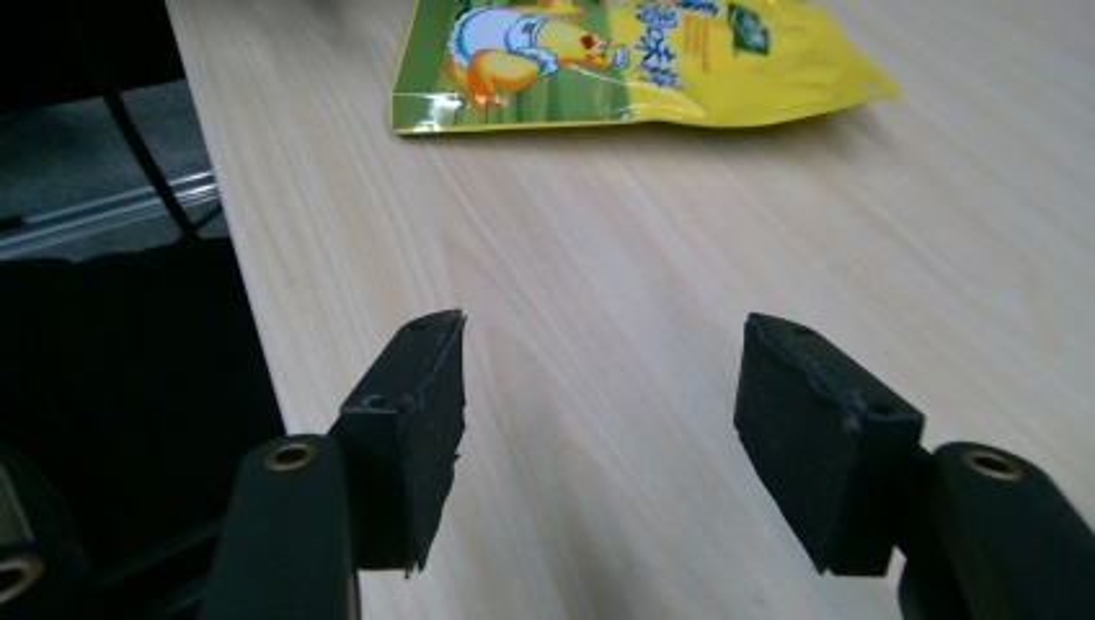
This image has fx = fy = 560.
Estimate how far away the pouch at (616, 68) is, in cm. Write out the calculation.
Physical span ≈ 20.7 cm
Edge pixels: (399, 68), (879, 68)
Span in pixels = 879 - 399 = 480 px
Depth = focal length * physical span / span in pixels = 560 * 20.7 / 480 = 24.1 cm
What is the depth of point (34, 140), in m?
1.125
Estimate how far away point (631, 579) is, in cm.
14.5
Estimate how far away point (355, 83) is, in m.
0.257
